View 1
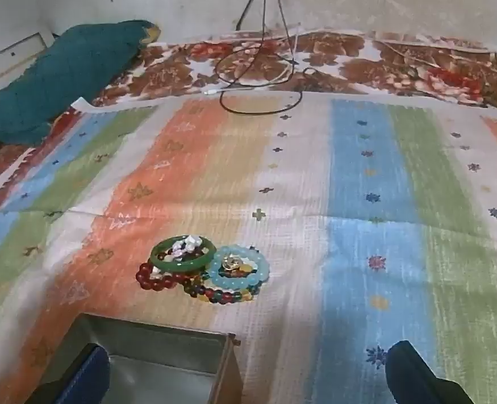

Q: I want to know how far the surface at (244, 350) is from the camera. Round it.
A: 12 in
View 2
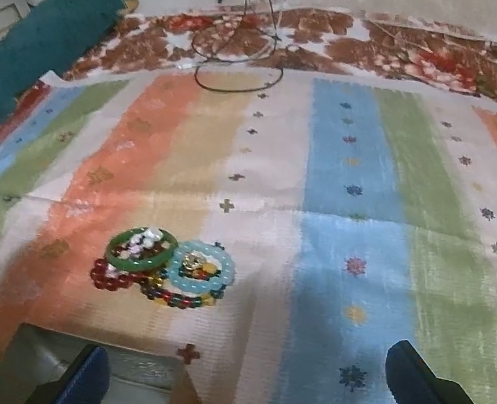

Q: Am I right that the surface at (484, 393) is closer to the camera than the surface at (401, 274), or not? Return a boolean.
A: true
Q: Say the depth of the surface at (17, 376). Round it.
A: 8 in
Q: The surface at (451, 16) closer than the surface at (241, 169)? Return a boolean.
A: false
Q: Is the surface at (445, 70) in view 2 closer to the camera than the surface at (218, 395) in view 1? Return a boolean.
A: false
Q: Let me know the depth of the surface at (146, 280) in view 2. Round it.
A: 13 in
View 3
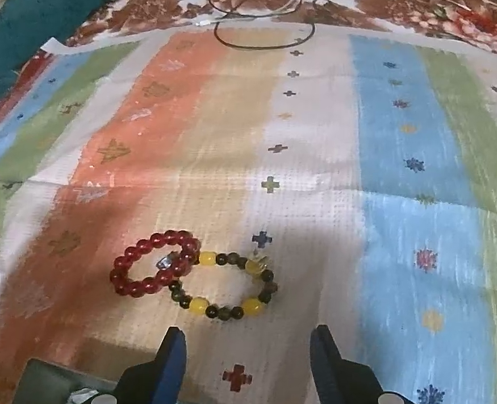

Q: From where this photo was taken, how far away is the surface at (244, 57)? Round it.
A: 20 in
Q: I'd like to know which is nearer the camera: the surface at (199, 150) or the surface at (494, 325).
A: the surface at (494, 325)
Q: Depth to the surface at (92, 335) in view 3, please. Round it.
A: 10 in
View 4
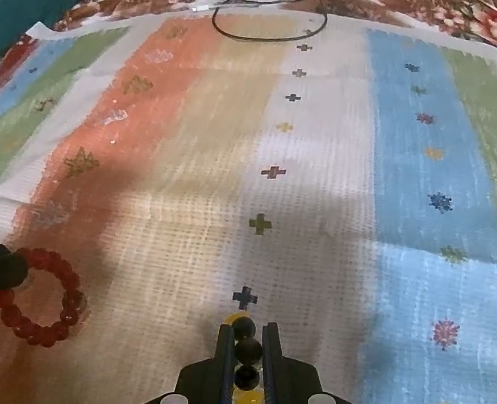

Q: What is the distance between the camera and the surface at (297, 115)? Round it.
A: 13 in
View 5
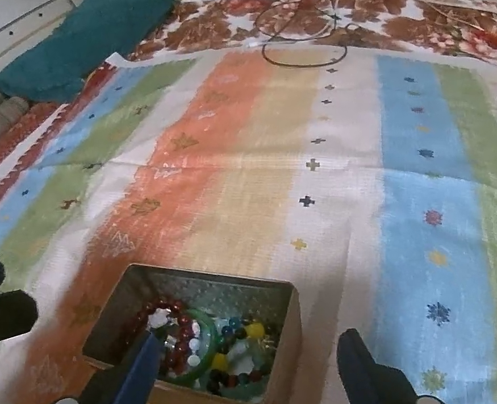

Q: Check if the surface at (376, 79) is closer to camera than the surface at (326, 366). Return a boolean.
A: false
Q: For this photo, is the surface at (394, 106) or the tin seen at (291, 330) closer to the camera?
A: the tin seen at (291, 330)
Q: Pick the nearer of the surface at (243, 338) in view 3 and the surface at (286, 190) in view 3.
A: the surface at (243, 338) in view 3
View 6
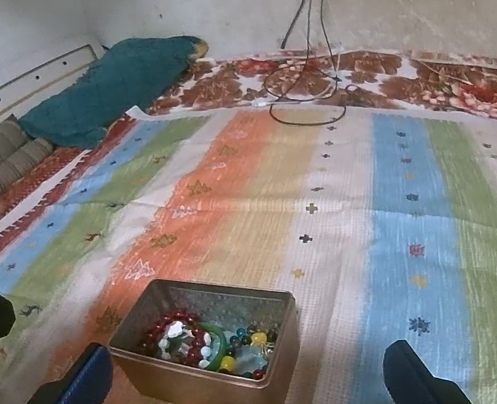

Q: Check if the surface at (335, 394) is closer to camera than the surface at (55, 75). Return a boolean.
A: true
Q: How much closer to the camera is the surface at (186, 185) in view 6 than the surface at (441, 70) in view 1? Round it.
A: 7 in
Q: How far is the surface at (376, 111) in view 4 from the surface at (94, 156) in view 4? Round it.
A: 11 in
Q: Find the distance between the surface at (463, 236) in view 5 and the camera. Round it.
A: 12 in
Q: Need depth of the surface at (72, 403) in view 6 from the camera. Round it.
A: 3 in
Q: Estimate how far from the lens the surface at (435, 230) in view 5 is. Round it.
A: 13 in
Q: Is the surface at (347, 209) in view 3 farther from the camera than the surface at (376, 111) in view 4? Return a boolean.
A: false
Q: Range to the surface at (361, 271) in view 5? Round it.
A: 12 in
